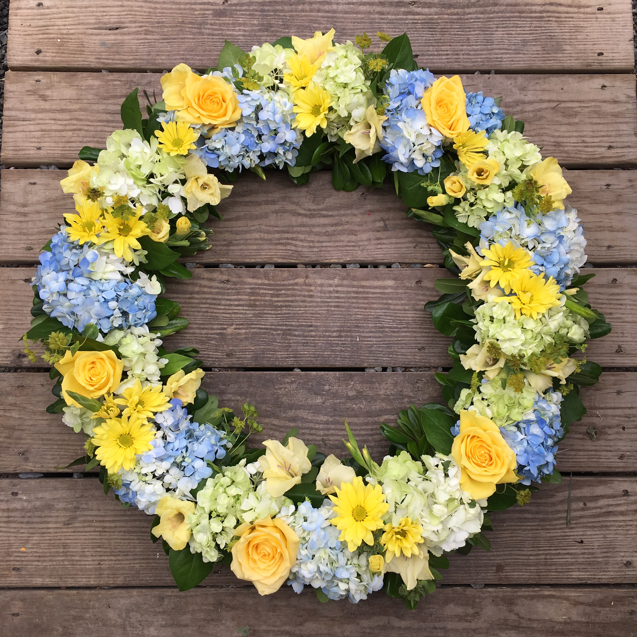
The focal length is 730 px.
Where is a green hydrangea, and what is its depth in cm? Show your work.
Position in the image: (227, 509)
Opposite edges: (190, 546), (259, 474)
Apparent size = √((259 − 190)² + (546 − 474)²) = 100 px
True size ≈ 12.6 cm
Distance from the camera = focal length × true size / apparent size = 730 × 12.6 / 100 = 92.0 cm
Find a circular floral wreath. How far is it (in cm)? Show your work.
Position in the image: (478, 310)
Opposite edges: (184, 65), (438, 578)
Apparent size = √((438 − 184)² + (578 − 65)²) = 572 px
True size ≈ 75.1 cm
Distance from the camera = focal length × true size / apparent size = 730 × 75.1 / 572 = 95.8 cm
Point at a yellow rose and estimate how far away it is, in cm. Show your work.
Position in the image: (482, 456)
Opposite edges: (470, 411), (492, 494)
Apparent size = √((492 − 470)² + (494 − 411)²) = 86 px
True size ≈ 10.5 cm
Distance from the camera = focal length × true size / apparent size = 730 × 10.5 / 86 = 89.1 cm
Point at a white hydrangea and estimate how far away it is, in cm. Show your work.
Position in the image: (137, 354)
Opposite edges: (126, 329), (151, 382)
Apparent size = √((151 − 126)² + (382 − 329)²) = 59 px
True size ≈ 7.6 cm
Distance from the camera = focal length × true size / apparent size = 730 × 7.6 / 59 = 94.0 cm
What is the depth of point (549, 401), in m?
0.95
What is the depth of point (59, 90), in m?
1.09
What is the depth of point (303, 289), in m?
1.05
